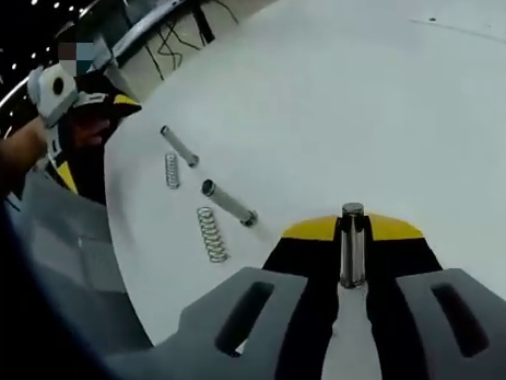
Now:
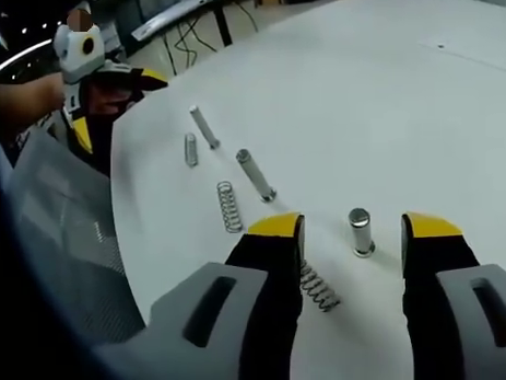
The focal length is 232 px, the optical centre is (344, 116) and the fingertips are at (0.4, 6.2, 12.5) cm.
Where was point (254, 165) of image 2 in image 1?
[223, 195]
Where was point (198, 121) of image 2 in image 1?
[172, 141]
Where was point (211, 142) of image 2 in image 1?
[189, 160]
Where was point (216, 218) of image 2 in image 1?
[200, 247]
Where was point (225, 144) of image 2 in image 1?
[204, 160]
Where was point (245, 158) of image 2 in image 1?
[211, 189]
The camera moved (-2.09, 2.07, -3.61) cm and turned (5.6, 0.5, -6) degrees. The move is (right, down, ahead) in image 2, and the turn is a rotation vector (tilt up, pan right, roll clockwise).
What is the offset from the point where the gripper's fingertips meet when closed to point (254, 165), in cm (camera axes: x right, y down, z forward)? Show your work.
In image 1: (223, 195)
Lens distortion: too large to triangulate
Depth ≈ 16.8 cm
Right of the camera ≈ -7.0 cm
Down from the camera ≈ 3.8 cm
From the fingertips = (right, down, depth) − fingertips = (-7.0, 3.8, 16.8) − (0.4, 6.2, 12.5) = (-7.4, -2.4, 4.3) cm
Is that point where the fingertips would close? no
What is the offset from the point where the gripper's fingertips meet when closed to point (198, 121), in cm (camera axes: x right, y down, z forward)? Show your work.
In image 1: (172, 141)
Lens distortion: too large to triangulate
Depth ≈ 22.7 cm
Right of the camera ≈ -16.7 cm
Down from the camera ≈ 0.5 cm
From the fingertips = (right, down, depth) − fingertips = (-16.7, 0.5, 22.7) − (0.4, 6.2, 12.5) = (-17.1, -5.7, 10.2) cm
Is that point where the fingertips would close? no
